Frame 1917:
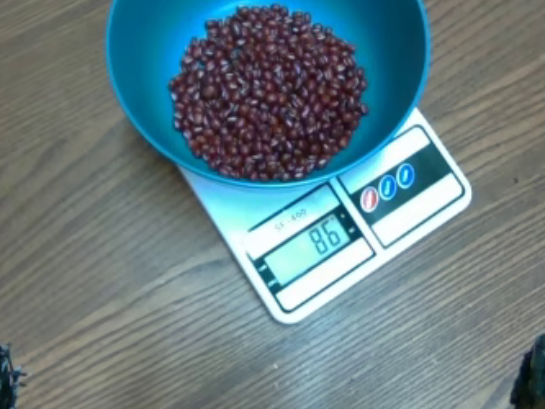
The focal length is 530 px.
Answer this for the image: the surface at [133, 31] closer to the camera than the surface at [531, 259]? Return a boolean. True
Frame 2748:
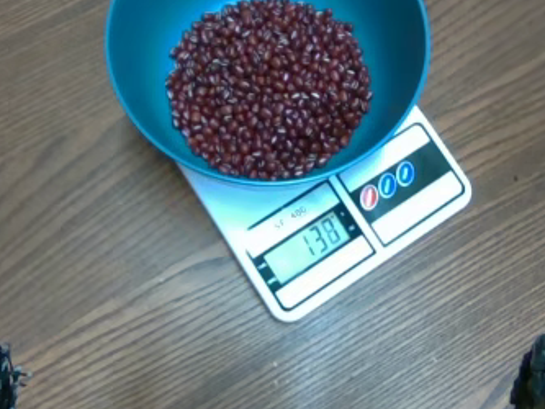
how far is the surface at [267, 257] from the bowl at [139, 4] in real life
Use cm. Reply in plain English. The Euclidean distance from the bowl at [139, 4] to the surface at [267, 257] measures 16.5 centimetres.
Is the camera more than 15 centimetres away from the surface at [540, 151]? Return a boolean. True
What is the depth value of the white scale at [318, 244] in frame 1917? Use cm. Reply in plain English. The estimated depth of the white scale at [318, 244] in frame 1917 from the camera is 33.1 centimetres.
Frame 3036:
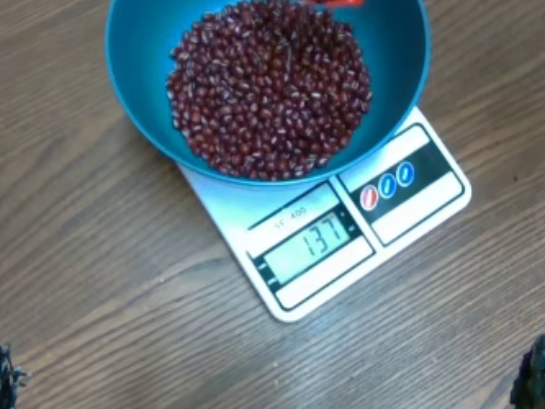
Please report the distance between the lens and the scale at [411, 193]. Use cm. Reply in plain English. The camera depth at the scale at [411, 193] is 34.0 centimetres.
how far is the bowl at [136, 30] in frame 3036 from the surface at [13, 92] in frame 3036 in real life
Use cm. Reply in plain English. The vector from the surface at [13, 92] in frame 3036 to the bowl at [136, 30] in frame 3036 has a length of 13.3 centimetres.
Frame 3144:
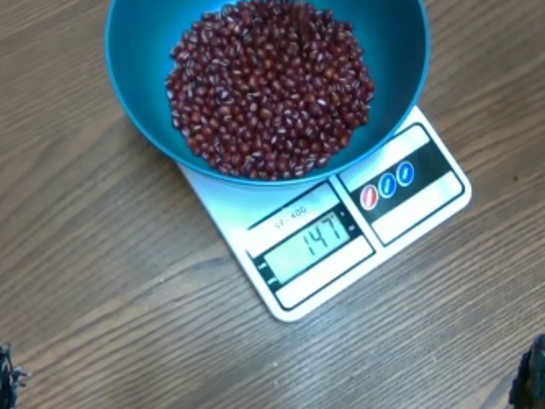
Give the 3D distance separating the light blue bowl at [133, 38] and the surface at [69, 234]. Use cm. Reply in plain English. distance from the light blue bowl at [133, 38] to the surface at [69, 234] is roughly 13.6 centimetres
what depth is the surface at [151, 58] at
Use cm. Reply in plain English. The surface at [151, 58] appears at a camera distance of 31.6 centimetres.
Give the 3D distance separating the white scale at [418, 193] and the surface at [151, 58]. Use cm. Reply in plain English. The distance from the white scale at [418, 193] to the surface at [151, 58] is 18.6 centimetres.
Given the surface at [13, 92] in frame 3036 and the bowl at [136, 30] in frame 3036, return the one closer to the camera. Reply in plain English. Checking the surface at [13, 92] in frame 3036 against the bowl at [136, 30] in frame 3036, the one with less depth is the bowl at [136, 30] in frame 3036.
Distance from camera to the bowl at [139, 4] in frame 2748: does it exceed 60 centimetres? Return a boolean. False
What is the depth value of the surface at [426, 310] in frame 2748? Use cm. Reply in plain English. The estimated depth of the surface at [426, 310] in frame 2748 from the camera is 33.9 centimetres.
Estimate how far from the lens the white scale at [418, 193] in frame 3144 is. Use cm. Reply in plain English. The camera is separated from the white scale at [418, 193] in frame 3144 by 34.0 centimetres.
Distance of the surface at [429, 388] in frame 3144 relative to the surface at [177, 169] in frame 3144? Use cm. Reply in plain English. The distance from the surface at [177, 169] in frame 3144 to the surface at [429, 388] in frame 3144 is 21.3 centimetres.
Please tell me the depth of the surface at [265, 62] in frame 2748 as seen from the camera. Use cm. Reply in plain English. The picture puts the surface at [265, 62] in frame 2748 at a depth of 32.2 centimetres.
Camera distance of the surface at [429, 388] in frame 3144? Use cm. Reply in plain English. The surface at [429, 388] in frame 3144 lies at roughly 32.8 centimetres from the camera.
